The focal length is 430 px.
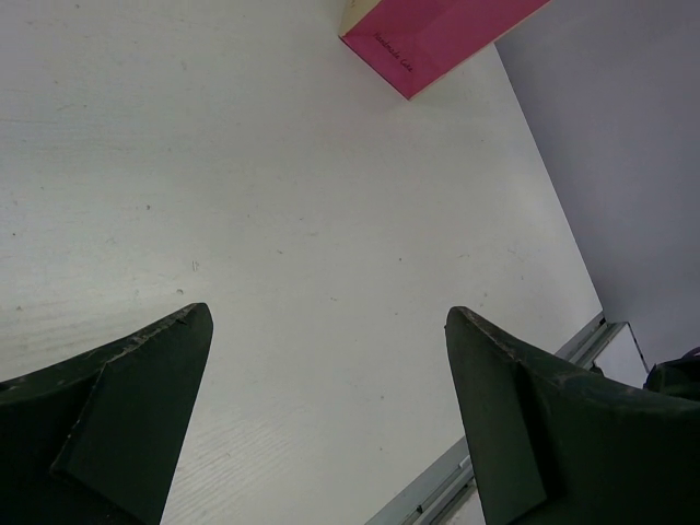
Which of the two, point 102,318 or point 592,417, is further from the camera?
point 102,318

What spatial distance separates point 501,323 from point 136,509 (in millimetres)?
446

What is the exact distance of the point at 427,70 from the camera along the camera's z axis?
1.512 feet

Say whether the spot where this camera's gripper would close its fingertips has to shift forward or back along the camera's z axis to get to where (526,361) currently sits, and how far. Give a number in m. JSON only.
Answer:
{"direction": "back", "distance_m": 0.058}

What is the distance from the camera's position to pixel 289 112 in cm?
36.3

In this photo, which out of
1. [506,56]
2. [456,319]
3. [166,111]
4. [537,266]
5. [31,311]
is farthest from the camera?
[506,56]

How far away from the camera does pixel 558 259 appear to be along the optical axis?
0.639 m

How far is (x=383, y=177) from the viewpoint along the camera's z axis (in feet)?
1.379

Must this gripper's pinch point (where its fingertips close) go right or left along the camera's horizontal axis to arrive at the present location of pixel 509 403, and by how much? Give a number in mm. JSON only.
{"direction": "right", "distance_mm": 42}

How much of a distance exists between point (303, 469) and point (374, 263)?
0.577 ft

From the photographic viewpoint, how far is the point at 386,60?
1.504 ft

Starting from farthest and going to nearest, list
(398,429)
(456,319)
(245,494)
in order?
(398,429)
(245,494)
(456,319)

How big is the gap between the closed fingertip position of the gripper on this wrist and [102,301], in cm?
14.7

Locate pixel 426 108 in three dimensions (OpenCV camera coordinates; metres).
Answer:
(0.101, -0.190, 0.514)

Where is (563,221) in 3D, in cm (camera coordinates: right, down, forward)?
(36.4, -7.4, 69.9)

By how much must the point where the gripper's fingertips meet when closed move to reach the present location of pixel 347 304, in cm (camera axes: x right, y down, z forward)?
(1.0, 1.3, 19.2)

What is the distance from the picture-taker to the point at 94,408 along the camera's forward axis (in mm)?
82

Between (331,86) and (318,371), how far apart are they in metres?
0.268

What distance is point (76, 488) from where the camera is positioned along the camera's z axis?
0.077 m

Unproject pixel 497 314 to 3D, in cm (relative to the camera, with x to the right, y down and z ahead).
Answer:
(17.4, 5.4, 48.1)

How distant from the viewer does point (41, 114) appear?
0.775 ft

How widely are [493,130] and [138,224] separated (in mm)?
534

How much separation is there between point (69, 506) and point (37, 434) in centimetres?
2.0

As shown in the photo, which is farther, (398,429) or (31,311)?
(398,429)

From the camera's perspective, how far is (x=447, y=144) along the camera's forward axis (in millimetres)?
523

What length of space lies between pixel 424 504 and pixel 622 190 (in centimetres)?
61.5

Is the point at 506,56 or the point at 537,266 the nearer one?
the point at 537,266
